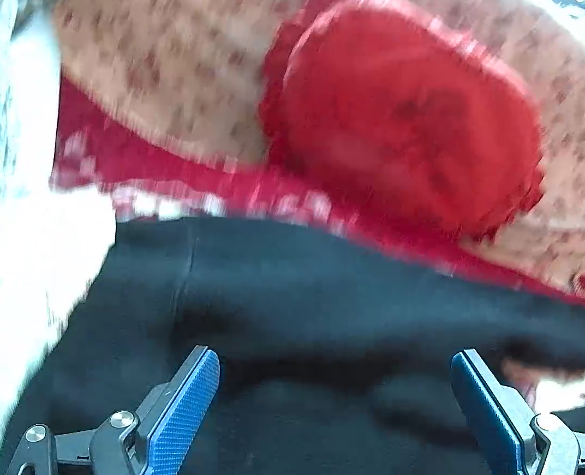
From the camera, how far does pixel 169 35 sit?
16.89 inches

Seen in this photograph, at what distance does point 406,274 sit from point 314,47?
0.921 ft

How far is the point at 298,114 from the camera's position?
0.371 m

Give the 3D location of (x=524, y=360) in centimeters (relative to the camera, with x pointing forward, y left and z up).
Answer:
(20.9, -18.5, -9.7)

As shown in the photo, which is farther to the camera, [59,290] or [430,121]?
[430,121]

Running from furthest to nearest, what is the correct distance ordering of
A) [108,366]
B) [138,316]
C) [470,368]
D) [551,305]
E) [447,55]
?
1. [447,55]
2. [551,305]
3. [138,316]
4. [108,366]
5. [470,368]

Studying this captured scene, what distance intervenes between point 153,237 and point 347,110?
0.826 ft

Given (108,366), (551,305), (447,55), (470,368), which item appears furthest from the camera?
(447,55)

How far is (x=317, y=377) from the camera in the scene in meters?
0.160

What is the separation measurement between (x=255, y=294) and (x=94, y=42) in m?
0.541

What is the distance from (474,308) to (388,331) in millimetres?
91

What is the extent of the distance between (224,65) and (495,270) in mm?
470

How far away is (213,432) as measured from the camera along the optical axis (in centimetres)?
13.3

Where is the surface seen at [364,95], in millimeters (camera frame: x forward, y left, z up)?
(350, -76, 162)

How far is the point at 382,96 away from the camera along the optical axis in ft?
1.145

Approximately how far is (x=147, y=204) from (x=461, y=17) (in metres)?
0.567

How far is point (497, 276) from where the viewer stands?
0.352m

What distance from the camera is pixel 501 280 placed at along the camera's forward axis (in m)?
0.344

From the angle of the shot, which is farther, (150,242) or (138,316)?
(150,242)

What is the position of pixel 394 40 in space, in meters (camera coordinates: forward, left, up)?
(0.334, -0.111, 0.236)

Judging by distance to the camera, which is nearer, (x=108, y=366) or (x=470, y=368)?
(x=470, y=368)

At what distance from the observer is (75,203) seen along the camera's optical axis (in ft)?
0.832

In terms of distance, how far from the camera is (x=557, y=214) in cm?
50.1
